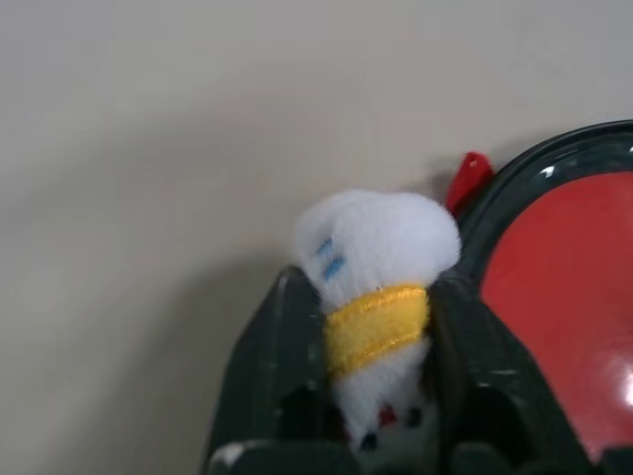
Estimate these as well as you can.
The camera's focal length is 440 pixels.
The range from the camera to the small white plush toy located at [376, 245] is 8 centimetres.
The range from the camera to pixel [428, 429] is 7 centimetres.
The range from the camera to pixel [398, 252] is 8 centimetres.
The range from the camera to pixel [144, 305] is 11 centimetres.
